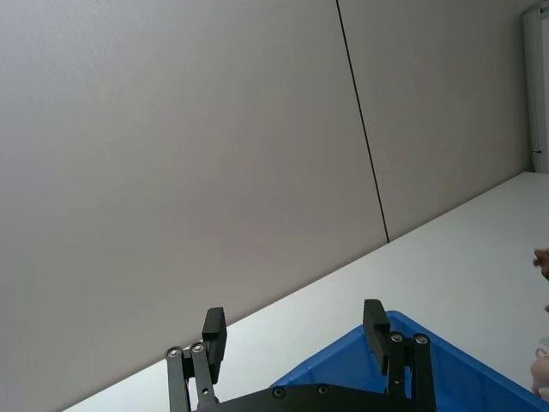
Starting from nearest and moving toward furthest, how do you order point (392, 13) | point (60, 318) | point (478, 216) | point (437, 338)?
point (437, 338), point (60, 318), point (392, 13), point (478, 216)

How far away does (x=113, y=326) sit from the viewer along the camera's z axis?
0.522 metres

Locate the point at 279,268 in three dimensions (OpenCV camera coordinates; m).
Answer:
(0.006, 0.122, 0.613)

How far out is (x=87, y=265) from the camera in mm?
493

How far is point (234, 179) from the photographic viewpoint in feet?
1.818

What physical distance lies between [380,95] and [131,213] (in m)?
0.479

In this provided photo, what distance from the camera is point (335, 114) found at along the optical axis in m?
0.602

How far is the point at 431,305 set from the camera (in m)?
0.479

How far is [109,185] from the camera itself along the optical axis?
48.7 cm

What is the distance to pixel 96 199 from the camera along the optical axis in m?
0.483

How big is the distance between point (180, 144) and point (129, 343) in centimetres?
32.6

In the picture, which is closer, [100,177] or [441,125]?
[100,177]

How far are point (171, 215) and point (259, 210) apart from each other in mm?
144

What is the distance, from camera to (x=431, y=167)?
0.704 meters

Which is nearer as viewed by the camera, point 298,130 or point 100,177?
point 100,177

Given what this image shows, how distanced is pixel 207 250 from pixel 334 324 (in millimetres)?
231

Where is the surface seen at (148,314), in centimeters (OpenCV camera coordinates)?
(-20.4, 18.2, 53.9)

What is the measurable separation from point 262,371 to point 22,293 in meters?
0.351

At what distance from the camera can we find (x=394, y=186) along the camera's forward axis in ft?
2.226

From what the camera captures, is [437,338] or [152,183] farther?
[152,183]

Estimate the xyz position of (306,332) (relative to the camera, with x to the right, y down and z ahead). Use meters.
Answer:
(0.046, 0.197, 0.506)

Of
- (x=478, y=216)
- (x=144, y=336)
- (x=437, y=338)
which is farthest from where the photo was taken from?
(x=478, y=216)

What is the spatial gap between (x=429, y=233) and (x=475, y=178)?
0.204 meters
